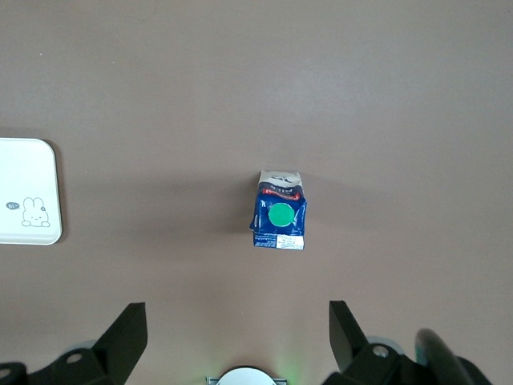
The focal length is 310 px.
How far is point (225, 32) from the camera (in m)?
0.565
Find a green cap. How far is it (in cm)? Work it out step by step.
Location: (282, 214)
Edge pixels: (268, 214), (294, 214)
Size in the image = 294 - 268 = 26 px
True size ≈ 3.5 cm
Distance from the camera = focal length · true size / size in the image = 310 · 3.5 / 26 = 41.7 cm
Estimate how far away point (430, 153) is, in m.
0.600
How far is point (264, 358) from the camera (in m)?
0.702
